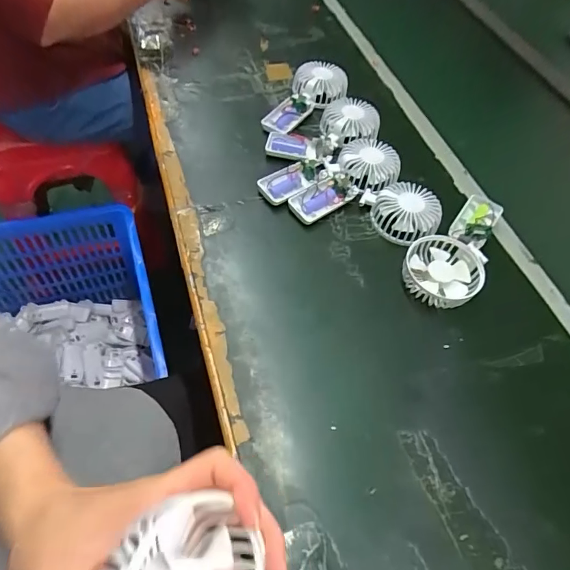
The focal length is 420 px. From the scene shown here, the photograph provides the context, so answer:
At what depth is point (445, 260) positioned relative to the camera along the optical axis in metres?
0.52

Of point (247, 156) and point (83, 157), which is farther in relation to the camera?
point (83, 157)

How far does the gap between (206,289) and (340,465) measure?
0.767ft

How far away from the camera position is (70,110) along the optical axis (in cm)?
80.9

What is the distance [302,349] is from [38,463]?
262mm

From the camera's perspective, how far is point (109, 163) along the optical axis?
3.123 ft

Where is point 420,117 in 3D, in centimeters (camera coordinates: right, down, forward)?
(28.1, -34.8, 89.3)

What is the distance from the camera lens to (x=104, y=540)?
211mm

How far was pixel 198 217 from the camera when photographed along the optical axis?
539 millimetres

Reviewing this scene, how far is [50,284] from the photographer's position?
101.7cm

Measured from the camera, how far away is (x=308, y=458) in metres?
0.40

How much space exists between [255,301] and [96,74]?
2.068ft

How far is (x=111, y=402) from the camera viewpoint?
516 mm

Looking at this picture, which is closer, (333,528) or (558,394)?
(333,528)

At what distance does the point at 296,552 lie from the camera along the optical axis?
1.149ft

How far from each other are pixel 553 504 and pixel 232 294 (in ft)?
1.23

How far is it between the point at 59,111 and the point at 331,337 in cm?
70.0

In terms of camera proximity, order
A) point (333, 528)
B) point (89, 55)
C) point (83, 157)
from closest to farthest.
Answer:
1. point (333, 528)
2. point (89, 55)
3. point (83, 157)

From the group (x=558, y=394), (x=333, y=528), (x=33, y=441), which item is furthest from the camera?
(x=558, y=394)

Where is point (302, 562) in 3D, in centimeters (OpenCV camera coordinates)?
(1.4, 22.8, 34.7)

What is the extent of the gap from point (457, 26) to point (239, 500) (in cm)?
119.9

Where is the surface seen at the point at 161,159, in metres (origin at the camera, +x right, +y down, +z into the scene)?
(-0.172, -0.175, 0.592)

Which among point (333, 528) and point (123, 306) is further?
point (123, 306)
